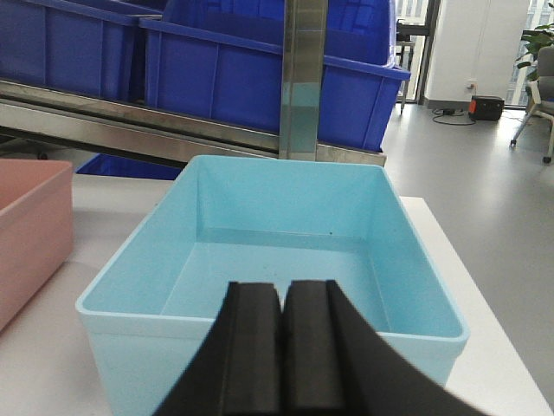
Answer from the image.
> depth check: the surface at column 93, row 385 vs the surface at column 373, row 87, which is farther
The surface at column 373, row 87
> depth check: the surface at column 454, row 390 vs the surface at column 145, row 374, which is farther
The surface at column 454, row 390
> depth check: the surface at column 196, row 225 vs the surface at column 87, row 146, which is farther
The surface at column 87, row 146
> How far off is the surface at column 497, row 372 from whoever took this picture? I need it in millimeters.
Approx. 385 mm
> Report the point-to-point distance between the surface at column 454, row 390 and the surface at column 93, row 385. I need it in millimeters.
Approx. 297 mm
